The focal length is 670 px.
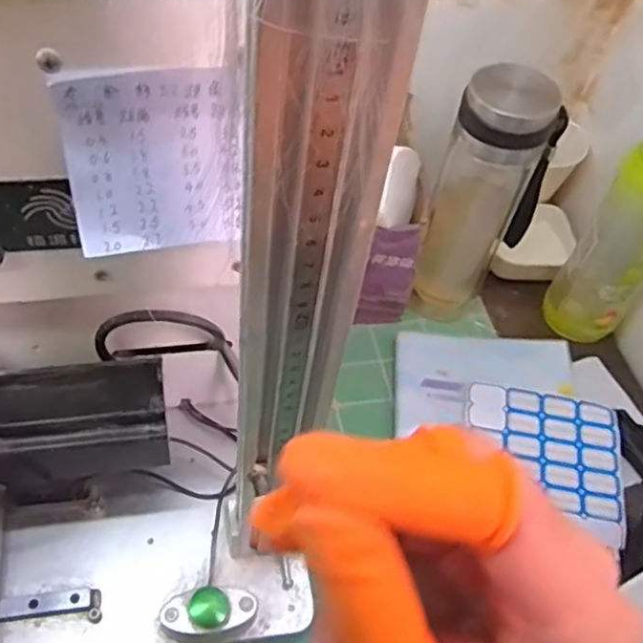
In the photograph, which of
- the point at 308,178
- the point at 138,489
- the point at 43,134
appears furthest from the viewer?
the point at 138,489

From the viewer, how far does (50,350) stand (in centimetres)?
42.4

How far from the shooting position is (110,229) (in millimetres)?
284

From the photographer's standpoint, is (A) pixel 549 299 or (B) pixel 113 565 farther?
(A) pixel 549 299

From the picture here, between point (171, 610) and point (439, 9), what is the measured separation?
1.579 feet

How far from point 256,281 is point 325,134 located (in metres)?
0.059

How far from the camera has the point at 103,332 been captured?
15.66 inches

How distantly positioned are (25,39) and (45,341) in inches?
9.06

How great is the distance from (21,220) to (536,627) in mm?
252

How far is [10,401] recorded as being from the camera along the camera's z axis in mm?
364

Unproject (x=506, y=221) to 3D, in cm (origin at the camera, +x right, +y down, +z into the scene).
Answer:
(14.3, -7.6, 53.9)

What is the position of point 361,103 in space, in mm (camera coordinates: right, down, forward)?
(10, -54, 176)

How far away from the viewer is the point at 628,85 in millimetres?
596

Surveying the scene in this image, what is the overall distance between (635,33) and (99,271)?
0.489 metres

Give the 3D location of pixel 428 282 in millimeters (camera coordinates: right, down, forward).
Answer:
(92, -33, 599)

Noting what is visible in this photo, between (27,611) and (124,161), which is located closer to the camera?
(124,161)

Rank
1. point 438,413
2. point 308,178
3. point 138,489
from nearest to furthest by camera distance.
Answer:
point 308,178 → point 138,489 → point 438,413

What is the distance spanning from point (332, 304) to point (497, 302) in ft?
1.401

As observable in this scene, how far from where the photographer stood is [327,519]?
0.469 ft

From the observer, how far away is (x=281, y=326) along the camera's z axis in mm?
242

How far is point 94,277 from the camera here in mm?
326

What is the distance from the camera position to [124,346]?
1.403 ft

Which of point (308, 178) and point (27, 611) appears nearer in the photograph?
point (308, 178)
